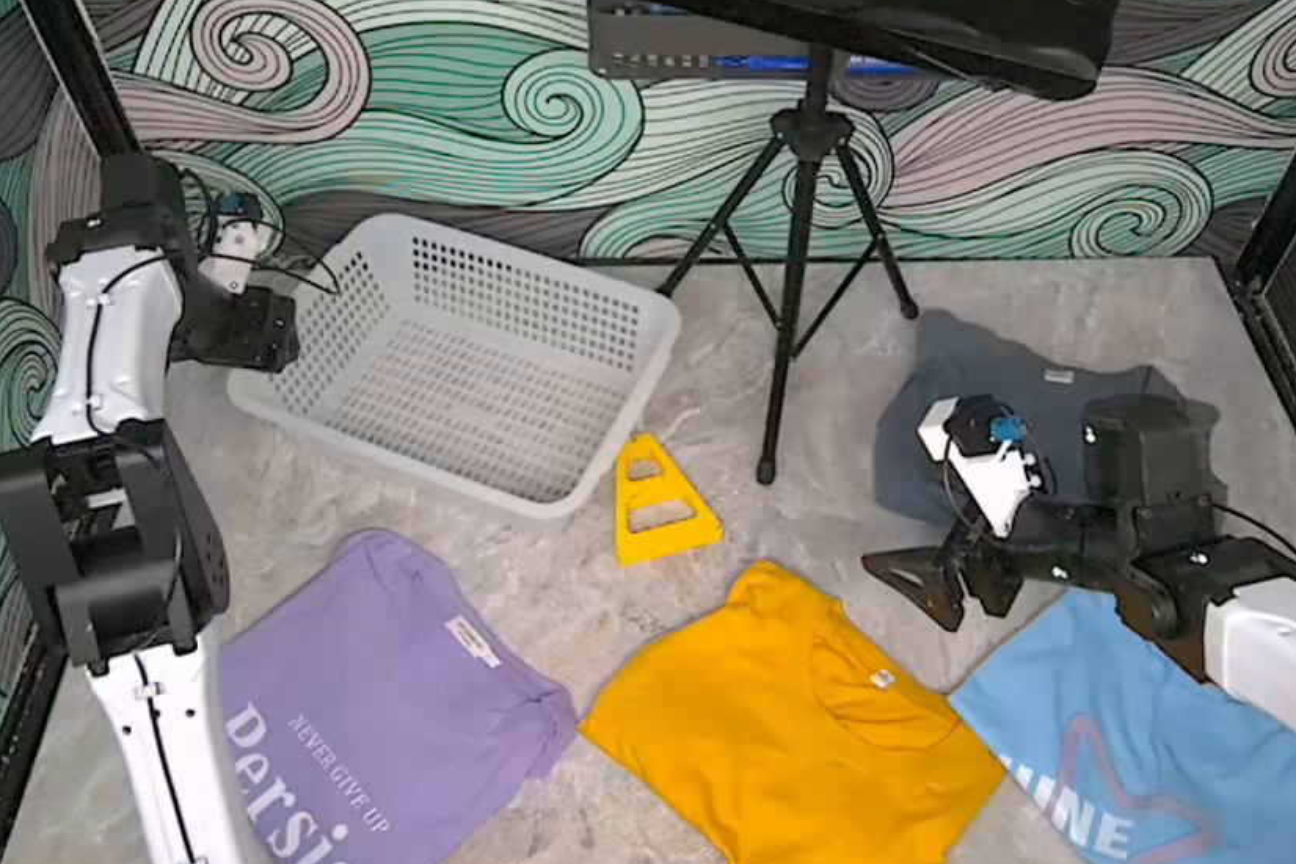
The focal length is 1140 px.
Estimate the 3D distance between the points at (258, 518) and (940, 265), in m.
0.752
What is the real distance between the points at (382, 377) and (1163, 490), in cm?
73.7
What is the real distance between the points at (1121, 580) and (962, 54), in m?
0.362
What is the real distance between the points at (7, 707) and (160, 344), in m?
0.453
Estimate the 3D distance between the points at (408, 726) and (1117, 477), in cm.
55.9
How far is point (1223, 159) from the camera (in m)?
1.181
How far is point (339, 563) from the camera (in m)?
0.992
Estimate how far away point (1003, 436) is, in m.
0.730
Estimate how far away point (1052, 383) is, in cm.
112.1
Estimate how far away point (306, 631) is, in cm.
95.5
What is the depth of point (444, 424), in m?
1.090
